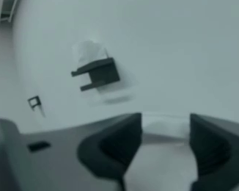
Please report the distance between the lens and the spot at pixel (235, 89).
I'd say 228 millimetres.

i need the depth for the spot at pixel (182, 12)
Close to 227 millimetres.

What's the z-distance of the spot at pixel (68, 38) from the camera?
I'd estimate 570 millimetres.

